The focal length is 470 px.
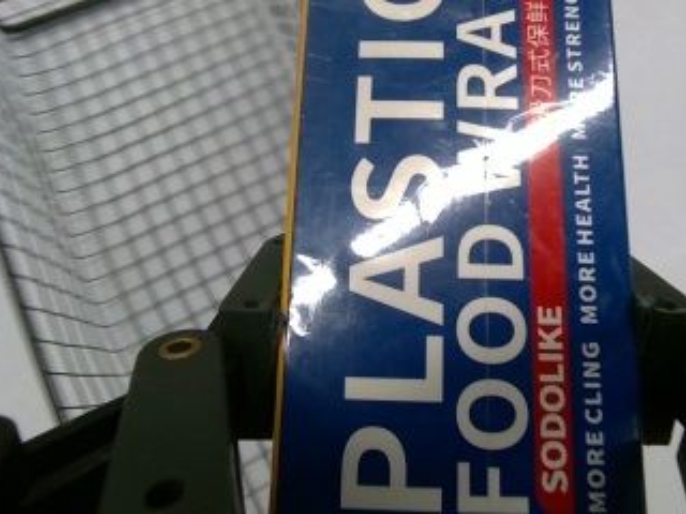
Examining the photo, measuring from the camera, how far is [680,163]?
0.26 metres

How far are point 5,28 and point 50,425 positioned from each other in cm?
23.9

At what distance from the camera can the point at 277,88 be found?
28.3cm

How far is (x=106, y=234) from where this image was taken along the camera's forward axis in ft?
0.88

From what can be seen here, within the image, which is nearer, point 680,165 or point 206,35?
point 680,165

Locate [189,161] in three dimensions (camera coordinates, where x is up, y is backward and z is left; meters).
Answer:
(0.055, -0.276, 0.087)

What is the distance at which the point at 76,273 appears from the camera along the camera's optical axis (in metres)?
0.26

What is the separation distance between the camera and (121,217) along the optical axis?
0.27 metres

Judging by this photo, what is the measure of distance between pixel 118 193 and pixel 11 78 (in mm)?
103

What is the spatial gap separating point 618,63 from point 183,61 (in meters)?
0.27

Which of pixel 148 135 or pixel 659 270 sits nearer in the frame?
pixel 659 270

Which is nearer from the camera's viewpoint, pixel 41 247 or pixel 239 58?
pixel 41 247

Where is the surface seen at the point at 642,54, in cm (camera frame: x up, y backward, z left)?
(12.8, -27.5, -18.9)

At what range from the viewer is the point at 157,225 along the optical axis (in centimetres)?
26.8

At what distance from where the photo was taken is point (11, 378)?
0.25 metres

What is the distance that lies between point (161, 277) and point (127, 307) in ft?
0.08

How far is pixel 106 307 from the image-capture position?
0.26 meters
